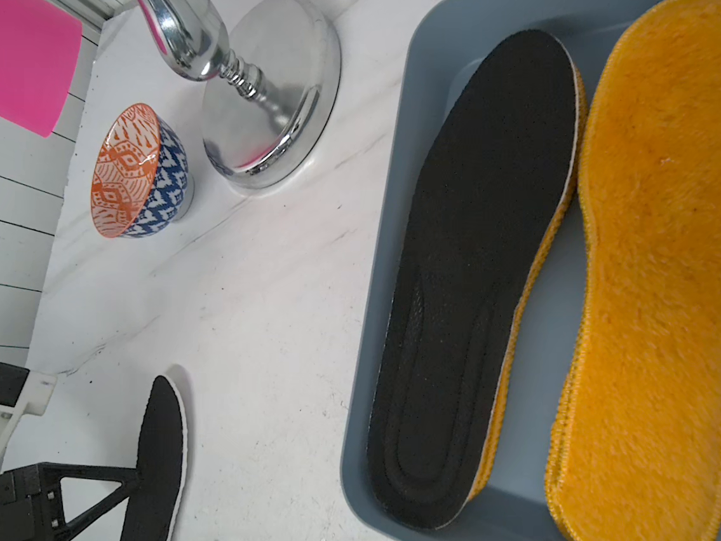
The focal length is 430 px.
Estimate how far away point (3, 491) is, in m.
0.298
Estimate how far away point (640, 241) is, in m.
0.186
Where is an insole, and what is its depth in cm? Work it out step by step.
Position in the image: (496, 177)
Edges: (400, 256), (527, 293)
Size in pixels = √((527 − 400)² + (293 − 256)²) = 132 px
True size ≈ 7.2 cm
Depth = focal length × true size ÷ size in pixels = 430 × 7.2 ÷ 132 = 23.5 cm
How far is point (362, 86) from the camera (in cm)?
31.9
